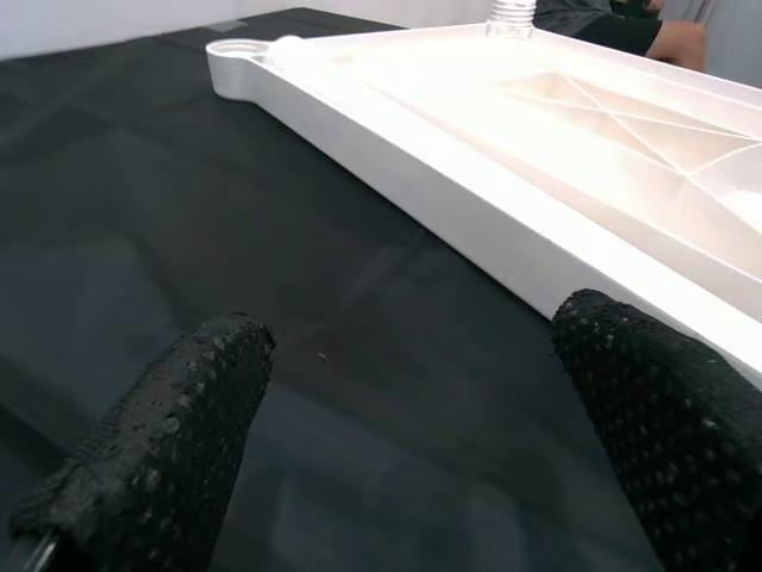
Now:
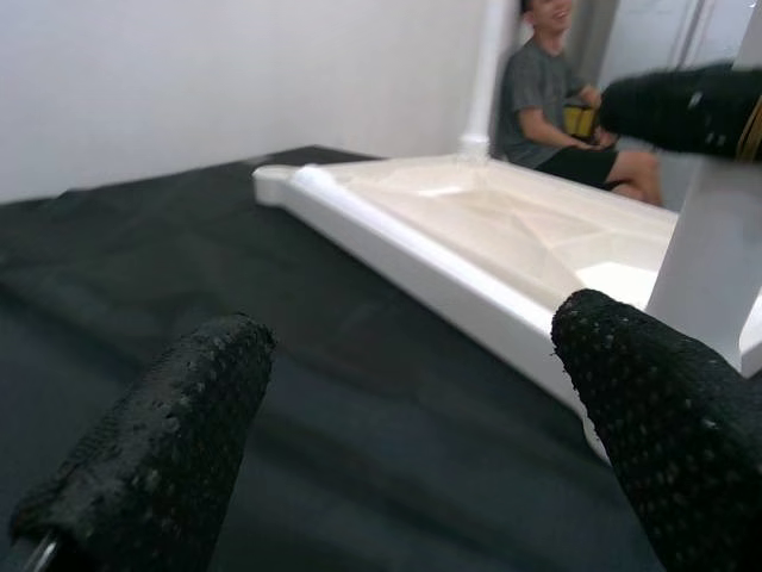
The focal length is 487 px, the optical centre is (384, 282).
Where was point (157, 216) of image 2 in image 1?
[76, 111]
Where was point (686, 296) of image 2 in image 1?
out of view
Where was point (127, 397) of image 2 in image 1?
on the gripper
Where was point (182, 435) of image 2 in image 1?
on the gripper
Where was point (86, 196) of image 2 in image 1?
out of view
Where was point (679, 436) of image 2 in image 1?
on the gripper
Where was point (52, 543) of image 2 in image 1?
on the gripper
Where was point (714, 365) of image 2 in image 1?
on the gripper
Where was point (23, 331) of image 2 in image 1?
out of view
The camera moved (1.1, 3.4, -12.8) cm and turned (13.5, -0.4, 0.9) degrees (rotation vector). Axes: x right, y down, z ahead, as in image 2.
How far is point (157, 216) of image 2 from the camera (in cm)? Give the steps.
Same point in image 1: (76, 111)
Lens distortion: small
Without the rotation = (76, 111) rotated by (-13.5, 0.4, -0.9) degrees = (94, 237)
Shift in x = 94 − 157 = -63 px
Pixels from centre = 94 − 384 = -290 px
Depth = (focal length × move right − pixels from centre × move ahead) ÷ shift = (487 × 1.1 − (-290) × (-12.8)) ÷ (-63) = (535.7 − 3712) ÷ (-63) = -3176.3 ÷ (-63) = 50.4 cm
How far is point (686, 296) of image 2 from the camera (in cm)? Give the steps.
Same point in image 1: out of view, so can't triangulate
Depth by eye ≈ 18.1 cm
